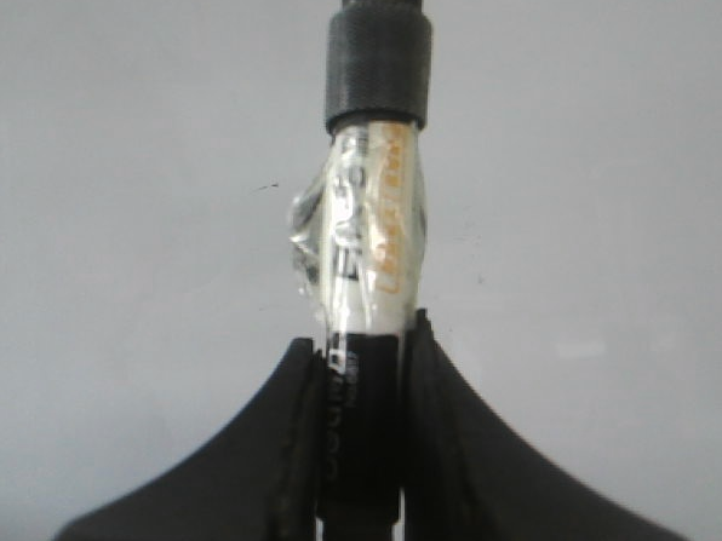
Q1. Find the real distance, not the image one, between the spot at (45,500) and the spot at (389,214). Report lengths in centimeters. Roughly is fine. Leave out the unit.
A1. 33

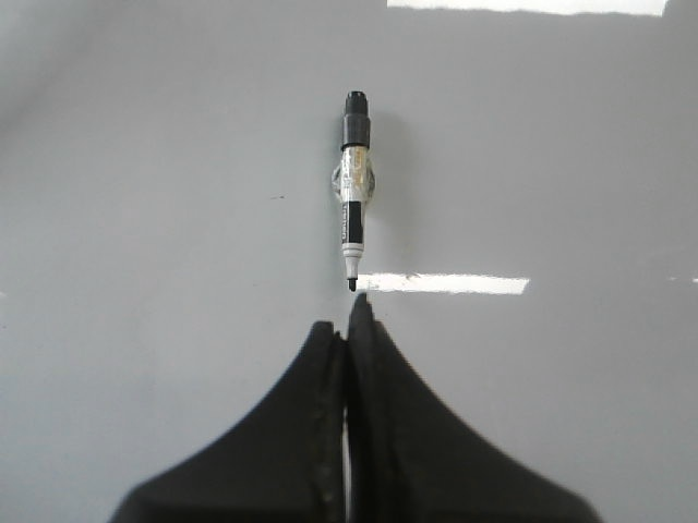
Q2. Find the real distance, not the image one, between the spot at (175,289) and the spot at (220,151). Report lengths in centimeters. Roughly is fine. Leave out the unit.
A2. 10

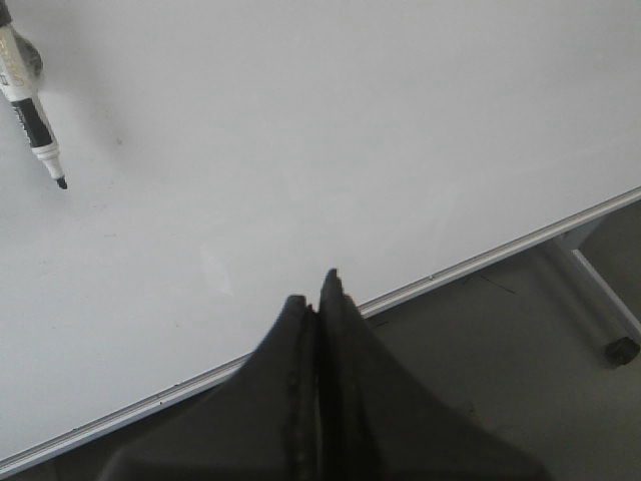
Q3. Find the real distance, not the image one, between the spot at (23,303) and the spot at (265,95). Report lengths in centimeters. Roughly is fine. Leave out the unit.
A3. 23

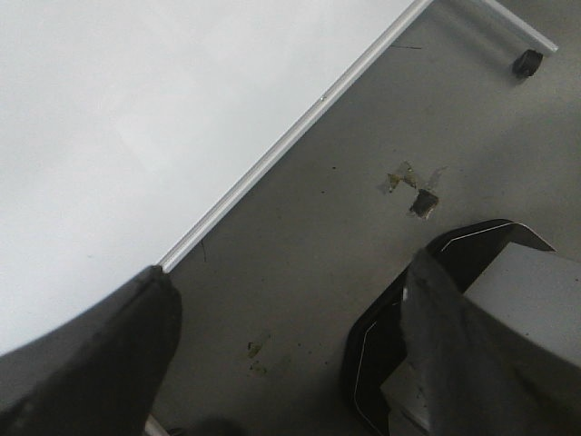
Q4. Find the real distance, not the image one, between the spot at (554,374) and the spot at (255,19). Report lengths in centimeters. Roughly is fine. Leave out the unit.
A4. 32

